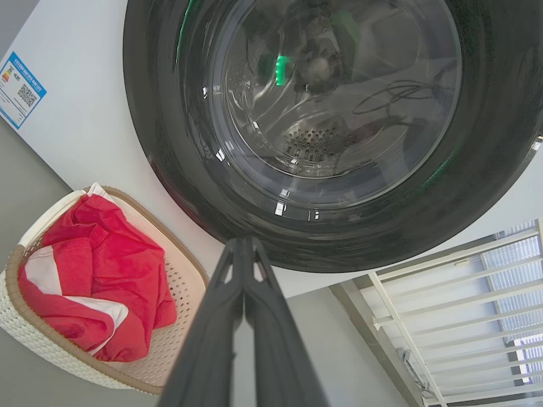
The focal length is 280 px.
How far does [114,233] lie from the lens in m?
0.405

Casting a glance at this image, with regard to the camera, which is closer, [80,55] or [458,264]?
[80,55]

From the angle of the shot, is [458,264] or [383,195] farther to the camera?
[458,264]

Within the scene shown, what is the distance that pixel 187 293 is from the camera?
46.9 centimetres

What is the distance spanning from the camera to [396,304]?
1.434 metres

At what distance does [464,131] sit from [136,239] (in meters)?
0.457

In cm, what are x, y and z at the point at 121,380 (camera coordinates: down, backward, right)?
(20.5, -30.6, -17.3)

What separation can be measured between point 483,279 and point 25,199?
5.266ft

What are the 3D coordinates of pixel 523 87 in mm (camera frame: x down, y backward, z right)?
(-112, -268, 242)

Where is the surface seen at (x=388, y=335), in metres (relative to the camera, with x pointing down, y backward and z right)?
(0.715, -1.543, 0.629)

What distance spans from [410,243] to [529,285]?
118.1cm

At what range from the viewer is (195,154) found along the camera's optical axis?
343 mm

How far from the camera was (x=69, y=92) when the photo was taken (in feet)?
1.128

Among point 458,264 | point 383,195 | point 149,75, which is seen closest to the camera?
point 149,75

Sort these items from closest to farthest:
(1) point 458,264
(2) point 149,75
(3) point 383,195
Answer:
(2) point 149,75, (3) point 383,195, (1) point 458,264

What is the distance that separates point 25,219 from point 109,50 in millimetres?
279

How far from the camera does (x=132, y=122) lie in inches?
14.06

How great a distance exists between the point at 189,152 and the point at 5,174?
30.0 cm

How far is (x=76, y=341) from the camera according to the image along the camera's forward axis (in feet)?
0.884

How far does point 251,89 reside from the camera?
0.347 metres

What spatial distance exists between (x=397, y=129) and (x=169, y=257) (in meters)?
0.392

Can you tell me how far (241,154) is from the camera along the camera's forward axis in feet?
1.248

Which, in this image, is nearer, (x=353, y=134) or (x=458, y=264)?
(x=353, y=134)
